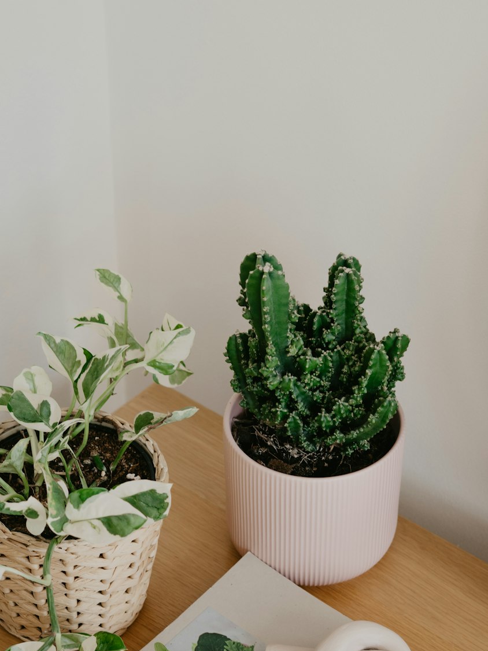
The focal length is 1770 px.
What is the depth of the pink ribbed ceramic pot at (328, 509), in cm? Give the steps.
Edge pixels: (234, 394), (374, 566)
Physical span ≈ 15.6 cm
Apparent span = √((374 - 234)² + (566 - 394)²) = 222 px
Distance = focal length · physical span / apparent span = 1770 · 15.6 / 222 = 124.4 cm
